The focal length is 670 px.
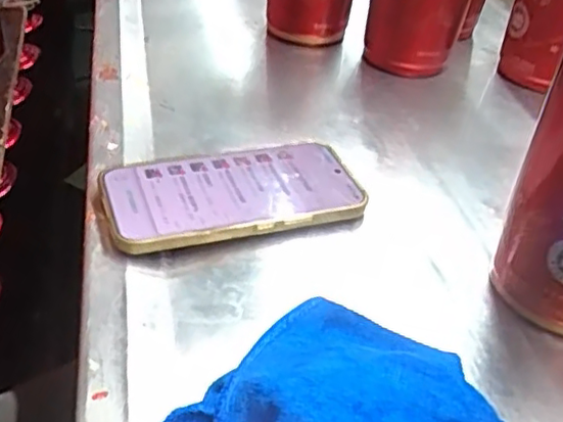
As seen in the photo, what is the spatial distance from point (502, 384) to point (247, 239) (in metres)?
0.158

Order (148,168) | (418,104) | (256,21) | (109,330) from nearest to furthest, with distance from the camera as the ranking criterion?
(109,330) → (148,168) → (418,104) → (256,21)

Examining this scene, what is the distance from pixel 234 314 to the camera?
35.7 centimetres

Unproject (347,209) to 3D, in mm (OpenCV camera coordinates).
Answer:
(41, -1, 417)

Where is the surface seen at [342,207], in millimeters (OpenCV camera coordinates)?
(37, -2, 413)

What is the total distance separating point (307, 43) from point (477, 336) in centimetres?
33.8

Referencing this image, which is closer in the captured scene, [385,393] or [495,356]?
[385,393]

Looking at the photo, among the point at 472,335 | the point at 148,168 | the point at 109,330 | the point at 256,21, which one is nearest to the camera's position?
the point at 109,330

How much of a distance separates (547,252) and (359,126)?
209mm

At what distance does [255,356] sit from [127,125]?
234 mm

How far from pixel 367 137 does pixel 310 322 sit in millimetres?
205

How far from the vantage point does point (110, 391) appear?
0.306 m

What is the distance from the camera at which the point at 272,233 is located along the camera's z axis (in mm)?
403

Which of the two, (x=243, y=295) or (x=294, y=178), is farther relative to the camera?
(x=294, y=178)

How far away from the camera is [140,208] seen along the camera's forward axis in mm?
392

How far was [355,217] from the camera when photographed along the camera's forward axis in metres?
0.423

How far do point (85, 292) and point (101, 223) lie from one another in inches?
2.12

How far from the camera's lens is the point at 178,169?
1.386 ft

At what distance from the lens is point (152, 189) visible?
0.407 meters

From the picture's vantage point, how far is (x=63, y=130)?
1.018 metres

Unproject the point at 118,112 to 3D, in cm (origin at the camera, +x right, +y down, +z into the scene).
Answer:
(-12.1, -7.3, 48.7)

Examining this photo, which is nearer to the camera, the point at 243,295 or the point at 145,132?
the point at 243,295

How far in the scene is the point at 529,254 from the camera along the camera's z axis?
351 millimetres
